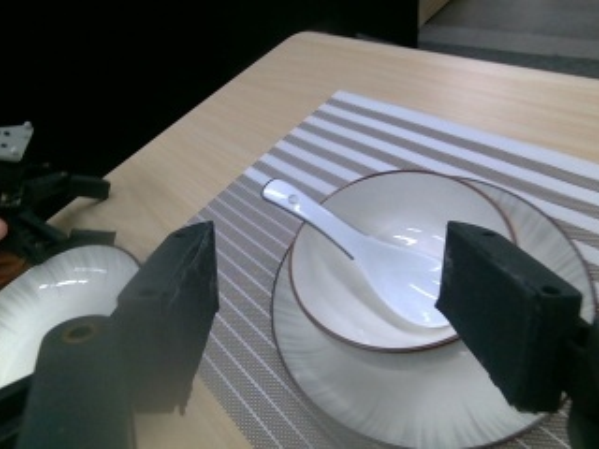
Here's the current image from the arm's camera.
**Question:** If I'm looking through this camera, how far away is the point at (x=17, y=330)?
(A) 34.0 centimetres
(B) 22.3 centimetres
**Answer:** (A)

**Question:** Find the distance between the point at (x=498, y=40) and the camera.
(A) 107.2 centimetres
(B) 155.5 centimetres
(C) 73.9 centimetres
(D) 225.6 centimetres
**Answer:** (B)

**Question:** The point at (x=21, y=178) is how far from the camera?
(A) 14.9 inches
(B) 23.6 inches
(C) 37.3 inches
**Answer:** (A)

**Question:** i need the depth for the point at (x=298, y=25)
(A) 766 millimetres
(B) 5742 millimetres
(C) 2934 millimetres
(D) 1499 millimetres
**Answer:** (D)

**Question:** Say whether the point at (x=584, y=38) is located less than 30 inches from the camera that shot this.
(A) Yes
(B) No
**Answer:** (B)

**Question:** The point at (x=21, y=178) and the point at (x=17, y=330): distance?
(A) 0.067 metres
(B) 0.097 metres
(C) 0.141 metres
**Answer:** (C)

